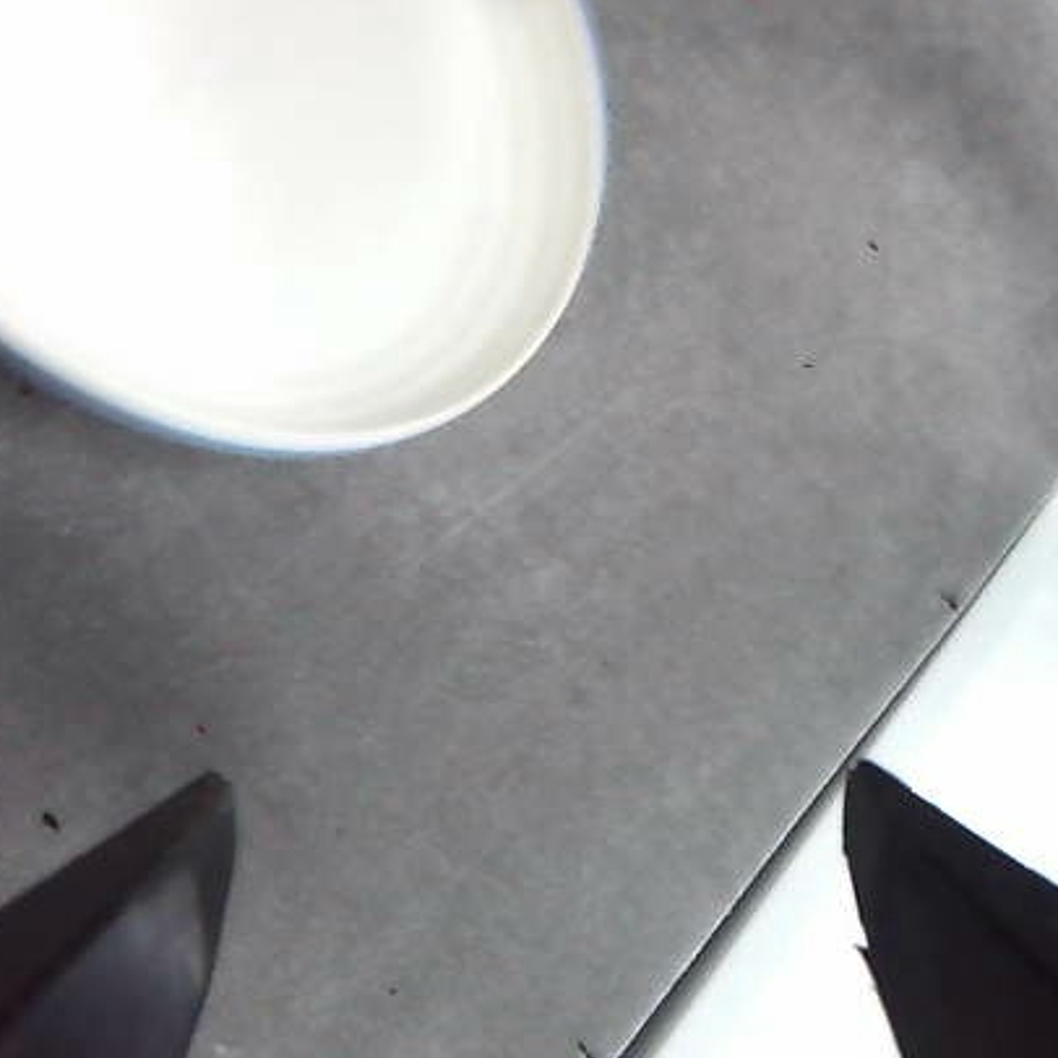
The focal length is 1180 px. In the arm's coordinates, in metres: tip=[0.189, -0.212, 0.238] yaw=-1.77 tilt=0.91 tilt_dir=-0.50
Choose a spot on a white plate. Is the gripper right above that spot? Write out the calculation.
White plate: pixel (188, 139)
Spot straight below the gripper: (255, 1019)
Offset right in the image ≈ -0.051 m
Offset up in the image ≈ 0.216 m
Image right, in the arm's axes = (cos(yaw), sin(yaw)) = (cos(-1.77), sin(-1.77)) = (-0.198, -0.980)
Image up, in the arm's axes = (-sin(yaw), cos(yaw)) = (0.980, -0.198)
Move = offset right × image right + offset up × image up = -0.051 × (-0.198, -0.980) + 0.216 × (0.980, -0.198) = (0.222, 0.007) m
Target = tip + move = (0.189, -0.212) + (0.222, 0.007) = (0.411, -0.205) m
Length of the move = √(0.222² + 0.007²) = 0.222 m
Lined up (within 0.02 m)? 0.222 ≥ 0.02, so no
